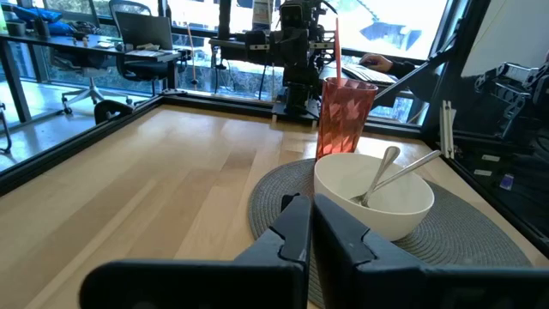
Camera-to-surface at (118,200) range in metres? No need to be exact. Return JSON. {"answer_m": 0.36}
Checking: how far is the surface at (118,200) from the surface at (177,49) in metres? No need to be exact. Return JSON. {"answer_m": 1.97}
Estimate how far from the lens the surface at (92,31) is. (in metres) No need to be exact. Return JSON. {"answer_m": 2.37}
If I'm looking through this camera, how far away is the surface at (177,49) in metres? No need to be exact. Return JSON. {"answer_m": 2.05}
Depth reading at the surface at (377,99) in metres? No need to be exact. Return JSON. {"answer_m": 0.72}
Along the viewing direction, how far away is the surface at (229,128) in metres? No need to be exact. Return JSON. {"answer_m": 0.65}
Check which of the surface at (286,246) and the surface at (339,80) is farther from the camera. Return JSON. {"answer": "surface at (339,80)"}
